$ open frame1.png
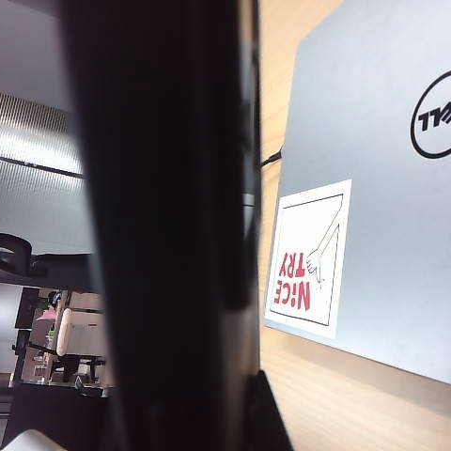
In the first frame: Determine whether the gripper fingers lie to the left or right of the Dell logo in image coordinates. left
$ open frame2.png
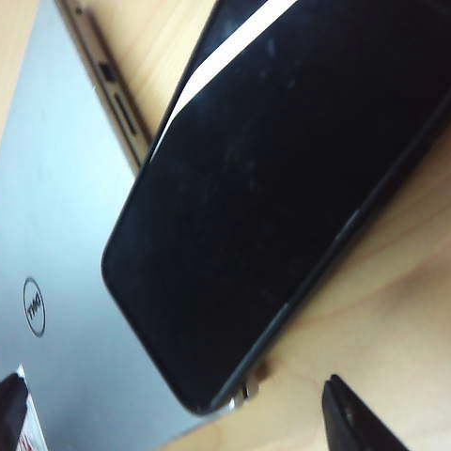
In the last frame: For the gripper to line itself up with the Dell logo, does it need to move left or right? left
